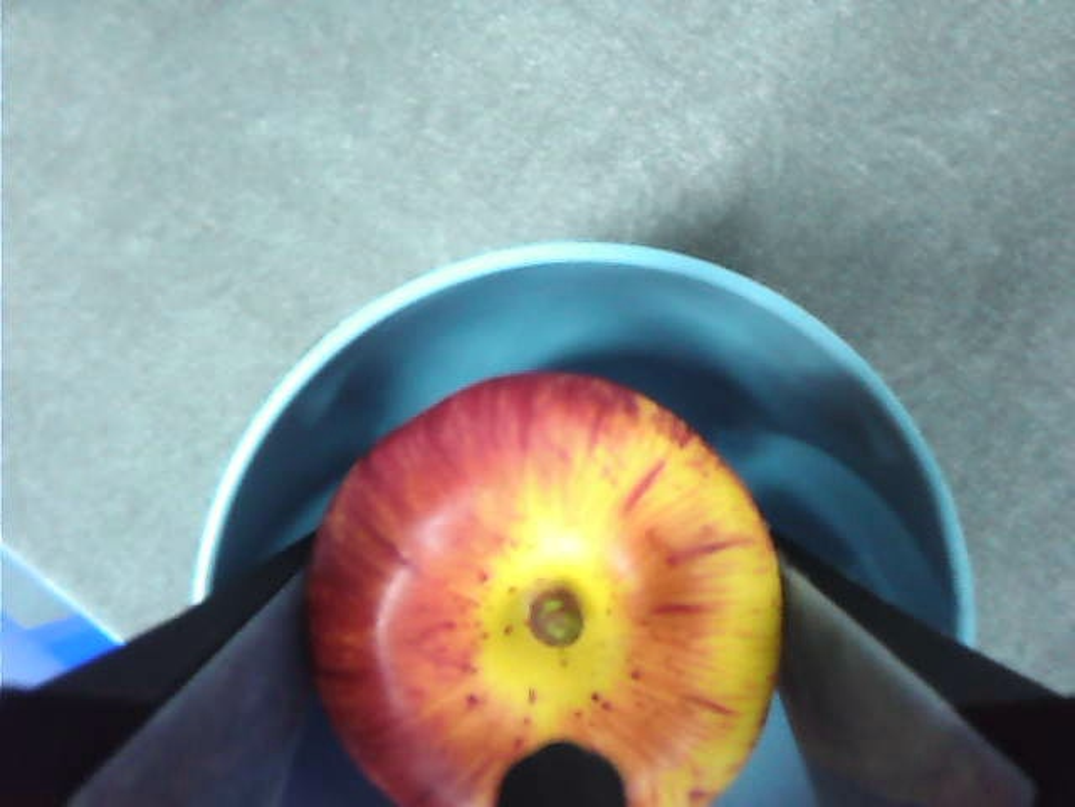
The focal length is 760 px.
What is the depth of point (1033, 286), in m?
0.170
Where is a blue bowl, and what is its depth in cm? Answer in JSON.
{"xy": [833, 461], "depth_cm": 13.8}
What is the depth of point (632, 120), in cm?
17.3
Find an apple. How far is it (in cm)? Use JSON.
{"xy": [543, 567], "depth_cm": 9.5}
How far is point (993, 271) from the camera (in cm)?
17.0
